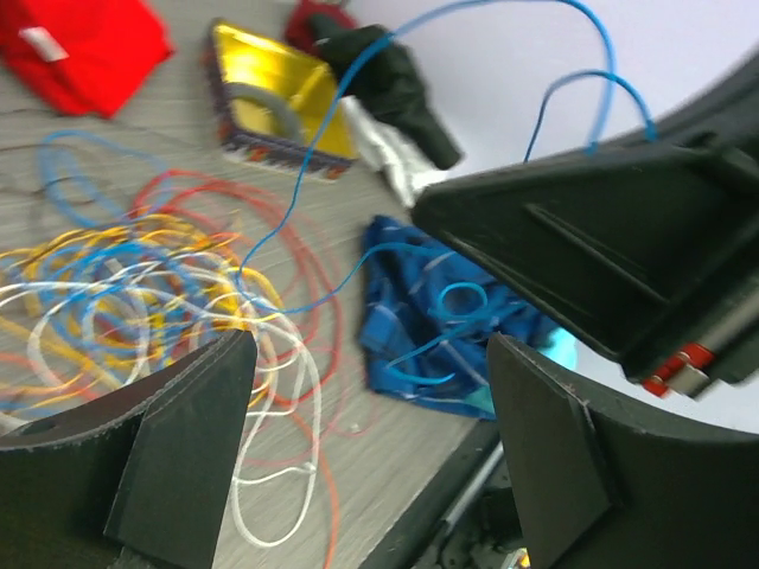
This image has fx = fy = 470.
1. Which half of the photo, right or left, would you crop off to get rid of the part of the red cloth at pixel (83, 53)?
left
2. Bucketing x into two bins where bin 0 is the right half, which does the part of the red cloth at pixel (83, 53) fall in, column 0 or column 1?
column 1
